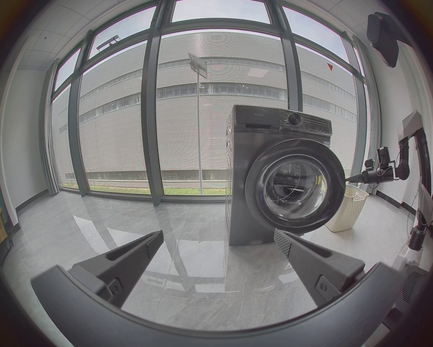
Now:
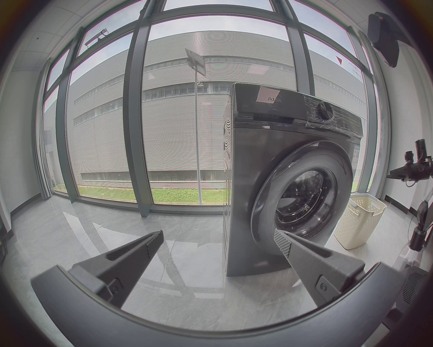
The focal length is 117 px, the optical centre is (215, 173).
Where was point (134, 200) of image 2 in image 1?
[147, 192]
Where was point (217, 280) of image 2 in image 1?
[221, 249]
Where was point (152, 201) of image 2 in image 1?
[163, 192]
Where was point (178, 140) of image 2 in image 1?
[187, 139]
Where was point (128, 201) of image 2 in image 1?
[140, 193]
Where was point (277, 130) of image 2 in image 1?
[262, 133]
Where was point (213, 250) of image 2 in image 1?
[217, 228]
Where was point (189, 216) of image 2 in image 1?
[195, 204]
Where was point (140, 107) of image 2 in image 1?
[155, 110]
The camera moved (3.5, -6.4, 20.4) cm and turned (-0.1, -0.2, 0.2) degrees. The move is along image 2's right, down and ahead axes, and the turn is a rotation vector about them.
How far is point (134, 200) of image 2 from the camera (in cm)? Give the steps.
Same point in image 1: (147, 192)
Lens distortion: too large to triangulate
Estimated depth ~ 111.1 cm
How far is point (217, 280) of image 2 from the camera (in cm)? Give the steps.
Same point in image 1: (221, 249)
Lens distortion: too large to triangulate
Estimated depth ~ 48.8 cm
